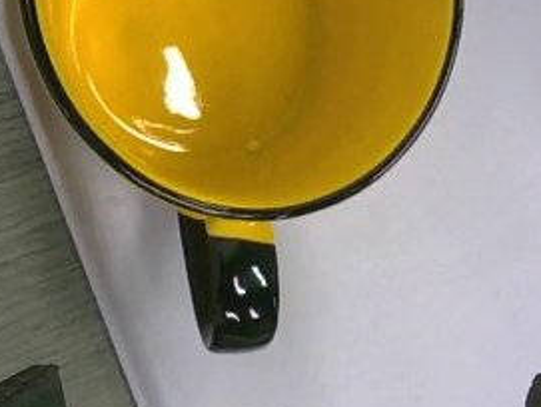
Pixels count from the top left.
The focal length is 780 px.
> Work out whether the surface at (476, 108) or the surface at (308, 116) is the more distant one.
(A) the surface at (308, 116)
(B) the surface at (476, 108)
(B) the surface at (476, 108)
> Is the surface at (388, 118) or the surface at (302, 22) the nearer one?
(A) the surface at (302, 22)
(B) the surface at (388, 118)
(B) the surface at (388, 118)
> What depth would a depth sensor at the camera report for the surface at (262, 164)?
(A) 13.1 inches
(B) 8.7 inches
(B) 8.7 inches
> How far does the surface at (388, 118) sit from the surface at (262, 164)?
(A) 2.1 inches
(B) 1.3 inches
(A) 2.1 inches
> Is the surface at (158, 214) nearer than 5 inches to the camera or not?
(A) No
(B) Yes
(A) No
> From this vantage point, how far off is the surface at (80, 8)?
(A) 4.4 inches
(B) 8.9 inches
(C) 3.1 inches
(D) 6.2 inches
(B) 8.9 inches
